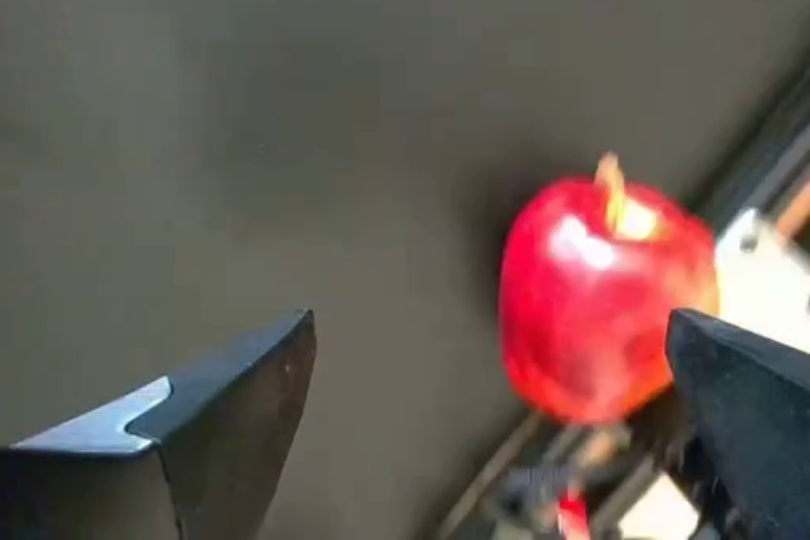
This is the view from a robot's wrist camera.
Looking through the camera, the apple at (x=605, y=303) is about 17.0 cm away.
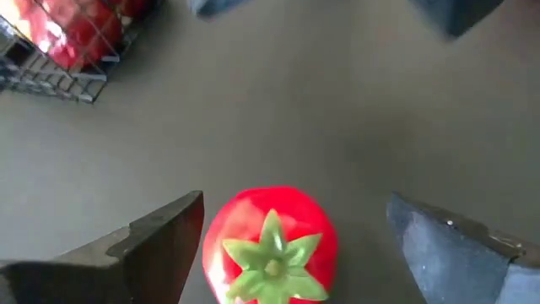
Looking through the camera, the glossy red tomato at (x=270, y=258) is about 11.0 cm away.
